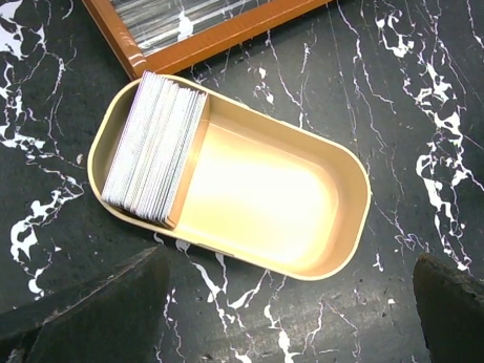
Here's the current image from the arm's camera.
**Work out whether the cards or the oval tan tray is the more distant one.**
the oval tan tray

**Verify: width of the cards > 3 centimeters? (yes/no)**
yes

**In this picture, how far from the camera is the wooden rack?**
32.0 centimeters

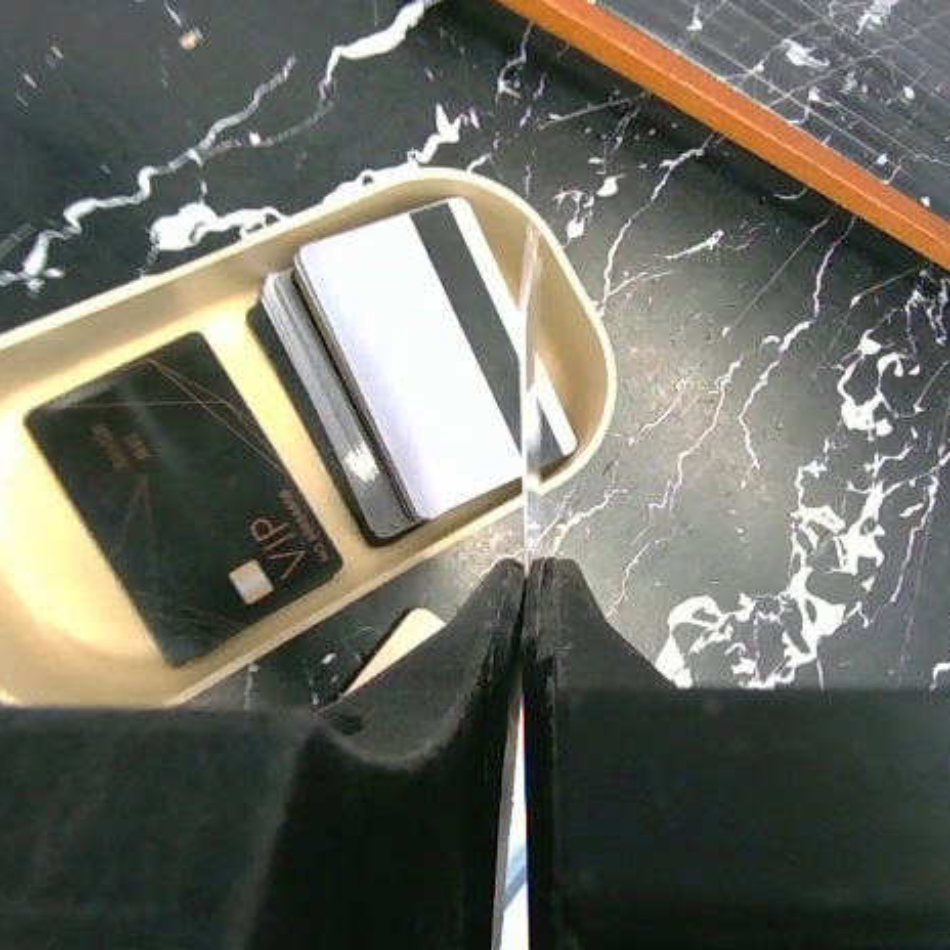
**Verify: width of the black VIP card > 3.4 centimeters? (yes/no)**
yes

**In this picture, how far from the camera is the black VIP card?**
23.7 centimeters

